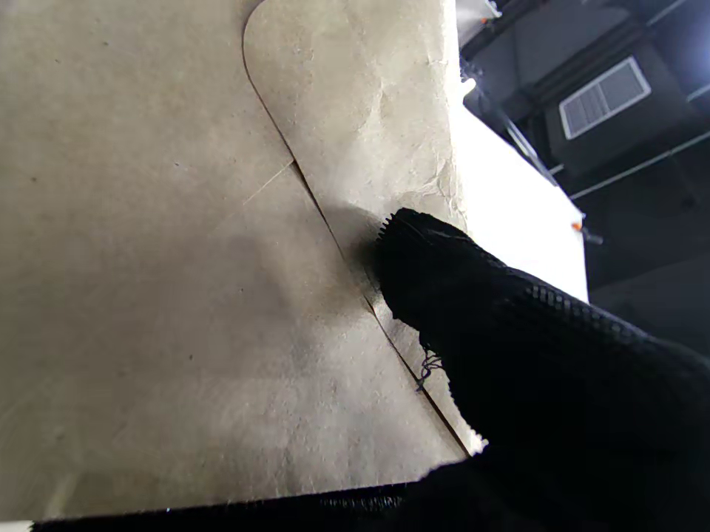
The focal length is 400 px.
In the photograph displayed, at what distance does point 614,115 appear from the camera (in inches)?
118.52

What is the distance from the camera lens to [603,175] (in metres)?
3.15

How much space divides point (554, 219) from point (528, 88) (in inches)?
116.39

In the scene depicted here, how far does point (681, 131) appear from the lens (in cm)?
281.4

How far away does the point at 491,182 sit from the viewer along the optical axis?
104.9 cm

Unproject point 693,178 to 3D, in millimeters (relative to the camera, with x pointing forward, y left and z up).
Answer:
(2763, -2153, 562)

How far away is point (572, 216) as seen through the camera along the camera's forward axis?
4.216 ft

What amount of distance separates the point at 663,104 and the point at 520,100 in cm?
106.1

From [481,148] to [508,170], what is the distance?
0.11m

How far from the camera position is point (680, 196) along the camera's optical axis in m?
2.77

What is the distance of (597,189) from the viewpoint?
3.14m

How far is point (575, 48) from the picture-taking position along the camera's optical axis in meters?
3.47

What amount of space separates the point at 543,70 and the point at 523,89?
0.692ft

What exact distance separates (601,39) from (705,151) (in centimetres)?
122.9

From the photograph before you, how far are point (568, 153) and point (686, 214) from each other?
0.85 m

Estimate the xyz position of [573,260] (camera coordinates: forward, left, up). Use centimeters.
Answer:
(115.5, -58.9, 1.5)

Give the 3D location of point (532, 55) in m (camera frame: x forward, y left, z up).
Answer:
(3.756, -1.572, 1.894)

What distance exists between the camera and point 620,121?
2989 mm
